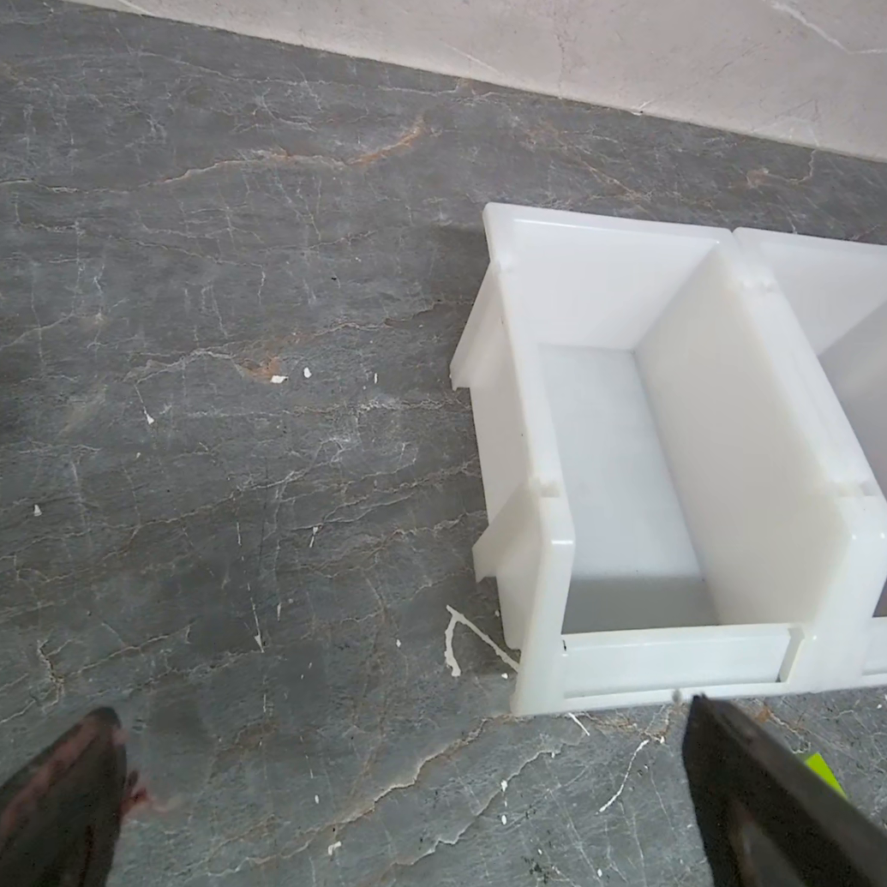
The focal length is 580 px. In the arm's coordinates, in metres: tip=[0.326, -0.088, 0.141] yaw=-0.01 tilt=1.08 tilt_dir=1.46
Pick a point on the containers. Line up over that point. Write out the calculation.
Containers: at (674, 645)
Where the gripper would land: (345, 803)
Error right in the picture ≈ 0.109 m
Error up in the picture ≈ 0.042 m
Picture right, in the arm's axes = (cos(yaw), sin(yaw)) = (cos(-0.01), sin(-0.01)) = (1.000, -0.010)
Picture up, in the arm's axes = (-sin(yaw), cos(yaw)) = (0.010, 1.000)
Move = error right × picture right + error up × picture up = 0.109 × (1.000, -0.010) + 0.042 × (0.010, 1.000) = (0.109, 0.041) m
Goal = tip + move = (0.326, -0.088) + (0.109, 0.041) = (0.435, -0.047) m
Length of the move = √(0.109² + 0.041²) = 0.116 m
Lined up before moving (within 0.02 m)? 0.116 ≥ 0.02, so no
